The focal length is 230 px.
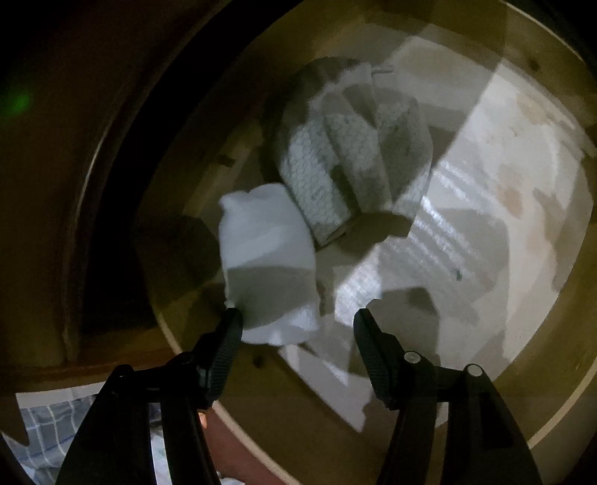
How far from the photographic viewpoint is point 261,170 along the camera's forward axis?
0.501ft

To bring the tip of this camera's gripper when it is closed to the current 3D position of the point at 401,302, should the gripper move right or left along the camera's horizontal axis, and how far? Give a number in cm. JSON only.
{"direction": "right", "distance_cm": 5.5}

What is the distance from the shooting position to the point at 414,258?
0.109m

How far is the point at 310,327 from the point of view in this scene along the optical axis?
10.9 cm

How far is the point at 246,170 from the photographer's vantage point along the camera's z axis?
6.28 inches

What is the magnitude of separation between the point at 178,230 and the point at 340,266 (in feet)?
0.481

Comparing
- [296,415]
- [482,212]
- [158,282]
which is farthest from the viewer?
[158,282]

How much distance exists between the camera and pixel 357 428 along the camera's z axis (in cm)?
11.5

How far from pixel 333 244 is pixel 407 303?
0.052 m

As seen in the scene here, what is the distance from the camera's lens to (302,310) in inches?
4.23

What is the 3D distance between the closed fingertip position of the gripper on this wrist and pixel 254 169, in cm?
10.4

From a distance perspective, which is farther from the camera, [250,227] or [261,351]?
[261,351]

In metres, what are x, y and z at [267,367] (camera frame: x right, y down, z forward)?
(-0.020, 0.075, 0.138)

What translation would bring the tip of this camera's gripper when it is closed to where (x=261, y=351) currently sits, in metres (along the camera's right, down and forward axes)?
(-0.025, 0.031, 0.014)

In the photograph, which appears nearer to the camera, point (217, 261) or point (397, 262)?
point (397, 262)

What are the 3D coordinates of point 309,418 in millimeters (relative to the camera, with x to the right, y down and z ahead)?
(7, 103, 117)

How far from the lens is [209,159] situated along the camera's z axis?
0.551 ft

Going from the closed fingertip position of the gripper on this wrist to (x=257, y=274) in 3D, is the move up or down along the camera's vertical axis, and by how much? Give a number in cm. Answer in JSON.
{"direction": "up", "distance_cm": 2.5}

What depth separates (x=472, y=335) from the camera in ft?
0.300

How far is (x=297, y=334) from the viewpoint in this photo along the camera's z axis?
10.9cm

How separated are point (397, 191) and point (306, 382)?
125 mm

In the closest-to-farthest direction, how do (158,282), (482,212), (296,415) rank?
(482,212)
(296,415)
(158,282)

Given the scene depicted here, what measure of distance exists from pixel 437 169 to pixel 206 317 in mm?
172

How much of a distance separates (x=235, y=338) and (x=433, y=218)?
0.117 meters

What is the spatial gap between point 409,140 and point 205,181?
0.156 meters

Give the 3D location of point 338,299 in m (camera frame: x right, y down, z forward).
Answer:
(0.023, 0.025, 0.126)
